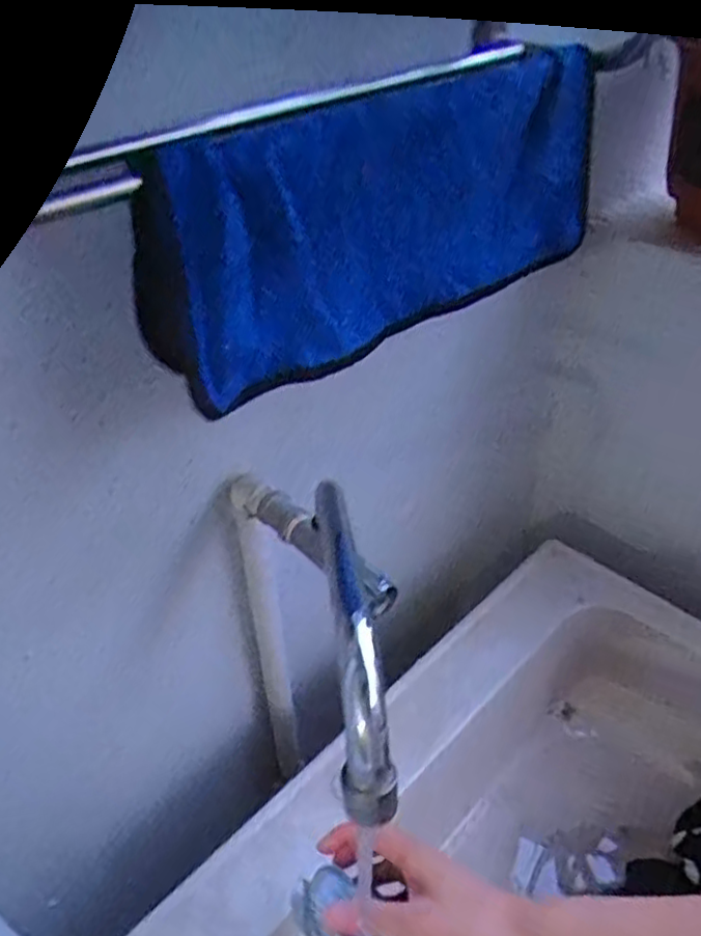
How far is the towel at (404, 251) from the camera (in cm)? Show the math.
Edge pixels: (185, 287), (588, 178)
Physical size: about 26.7 cm
Size in the image = sqrt((588 - 185)^2 + (287 - 178)^2) = 417 px
Focal length: about 690 px
Depth = focal length * physical size / size in the image = 690 * 26.7 / 417 = 44.2 cm
